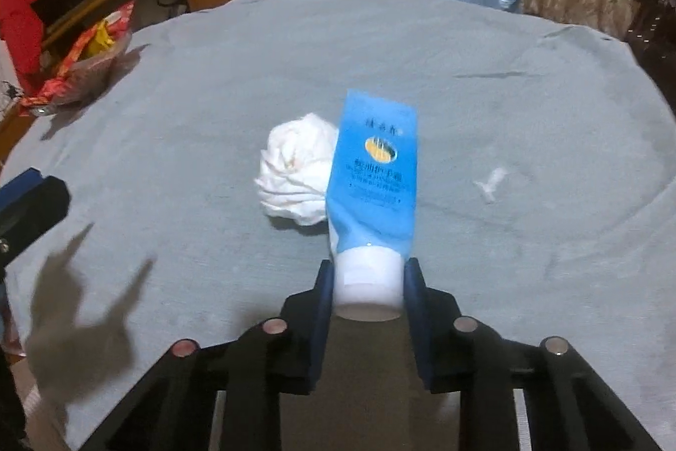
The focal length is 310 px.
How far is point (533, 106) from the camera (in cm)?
20.3
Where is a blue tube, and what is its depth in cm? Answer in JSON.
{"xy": [376, 174], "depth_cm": 14.2}
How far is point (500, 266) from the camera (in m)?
0.13
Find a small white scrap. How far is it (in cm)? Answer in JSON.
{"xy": [491, 184], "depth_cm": 16.1}
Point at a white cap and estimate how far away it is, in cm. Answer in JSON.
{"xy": [369, 283], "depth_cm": 10.3}
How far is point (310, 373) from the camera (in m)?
0.06
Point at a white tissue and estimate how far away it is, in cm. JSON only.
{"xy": [296, 169], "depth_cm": 13.7}
